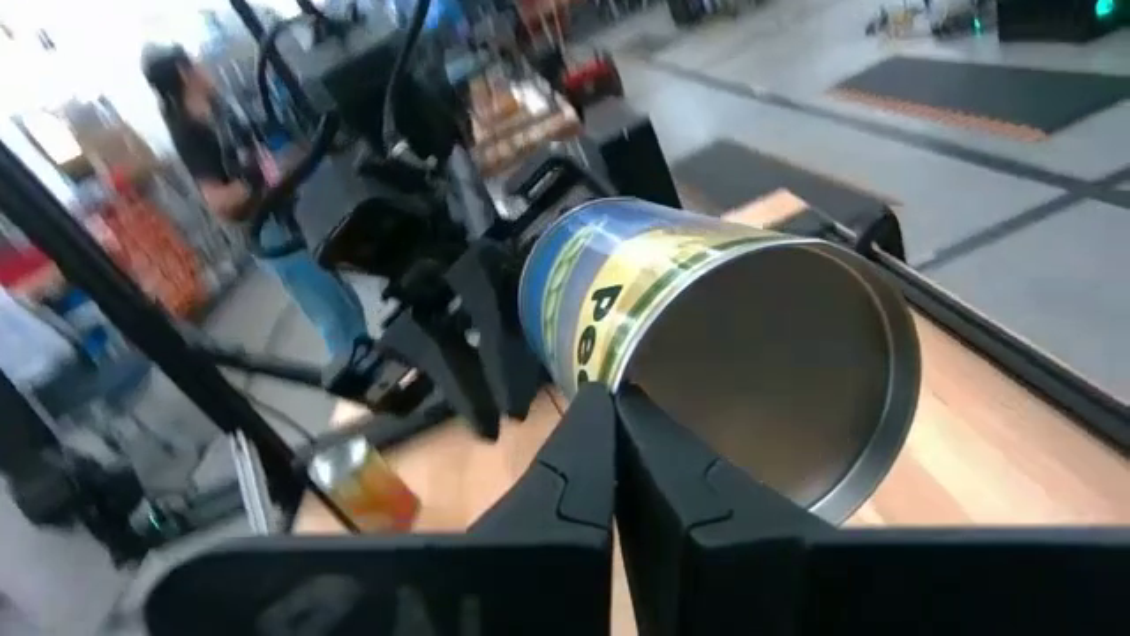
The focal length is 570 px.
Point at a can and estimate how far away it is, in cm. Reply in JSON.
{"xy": [738, 317], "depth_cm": 12.1}
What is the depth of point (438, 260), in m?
0.292
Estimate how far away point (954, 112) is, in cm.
255.4
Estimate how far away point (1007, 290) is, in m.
1.606
